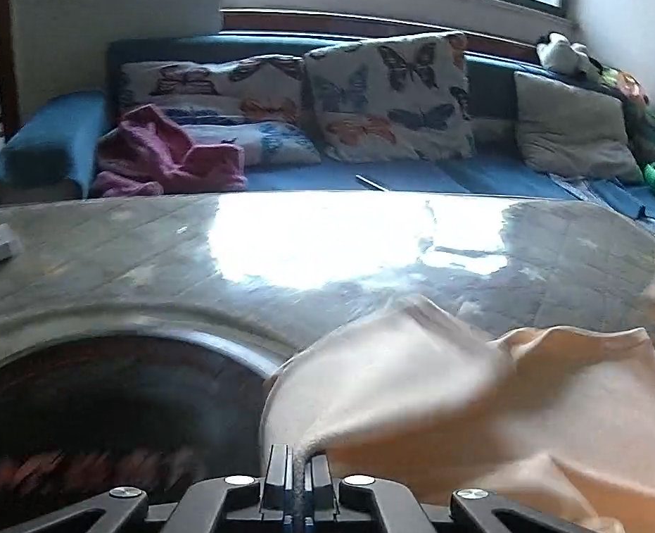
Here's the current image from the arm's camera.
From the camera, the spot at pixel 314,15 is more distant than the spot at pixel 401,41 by thirty-two centimetres.
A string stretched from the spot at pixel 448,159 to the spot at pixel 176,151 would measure ninety-six centimetres.
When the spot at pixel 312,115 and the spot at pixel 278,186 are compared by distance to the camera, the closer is the spot at pixel 278,186.
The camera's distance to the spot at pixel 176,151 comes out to one hundred forty centimetres.
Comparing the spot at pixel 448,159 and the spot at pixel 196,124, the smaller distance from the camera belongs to the spot at pixel 196,124.
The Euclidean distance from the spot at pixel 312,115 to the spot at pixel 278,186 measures forty-five centimetres.
